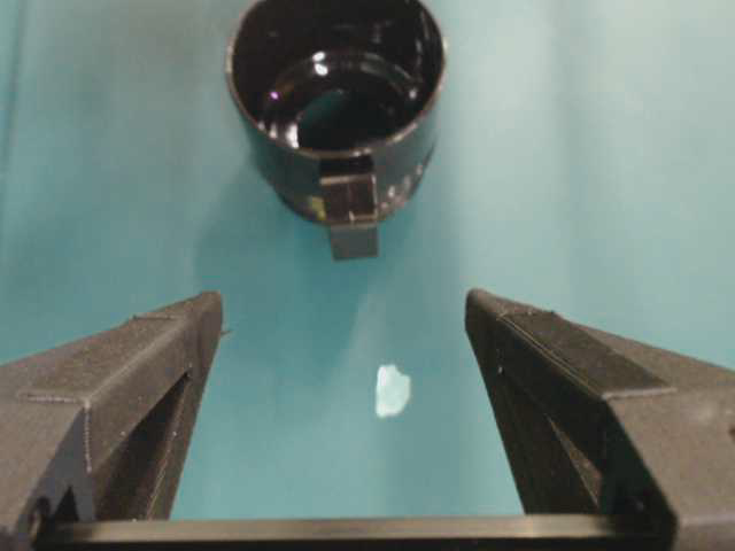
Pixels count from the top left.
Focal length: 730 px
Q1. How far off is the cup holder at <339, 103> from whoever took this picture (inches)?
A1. 11.7 in

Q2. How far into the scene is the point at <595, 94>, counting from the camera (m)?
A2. 0.307 m

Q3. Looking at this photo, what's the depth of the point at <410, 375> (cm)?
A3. 27.0 cm

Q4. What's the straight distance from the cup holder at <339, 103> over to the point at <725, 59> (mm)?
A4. 167 mm

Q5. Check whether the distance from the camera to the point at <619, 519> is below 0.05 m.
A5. No

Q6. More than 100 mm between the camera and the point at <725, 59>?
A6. Yes

